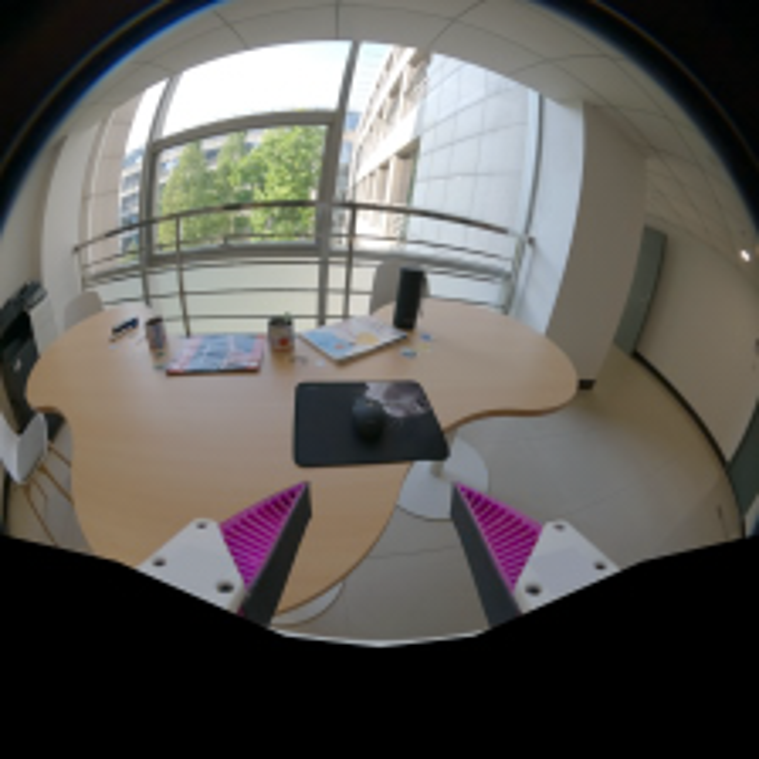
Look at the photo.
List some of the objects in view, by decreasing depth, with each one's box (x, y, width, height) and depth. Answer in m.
1. white chair: [369, 258, 119, 260]; 1.301 m
2. black cylindrical speaker: [393, 268, 31, 61]; 0.907 m
3. colorful magazine: [302, 315, 105, 48]; 0.890 m
4. metal can: [268, 315, 27, 37]; 0.741 m
5. colorful magazine: [166, 332, 98, 44]; 0.731 m
6. metal can: [146, 315, 20, 37]; 0.698 m
7. black computer mouse: [352, 396, 34, 44]; 0.552 m
8. black mouse pad: [295, 380, 156, 88]; 0.549 m

